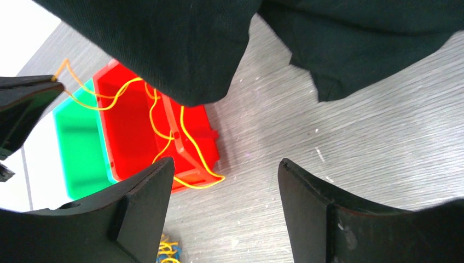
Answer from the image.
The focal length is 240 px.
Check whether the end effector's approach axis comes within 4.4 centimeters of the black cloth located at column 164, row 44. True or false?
false
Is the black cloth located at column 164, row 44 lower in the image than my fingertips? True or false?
false
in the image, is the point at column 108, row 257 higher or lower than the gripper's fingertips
lower
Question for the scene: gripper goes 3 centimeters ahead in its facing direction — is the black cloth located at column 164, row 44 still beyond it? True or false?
false
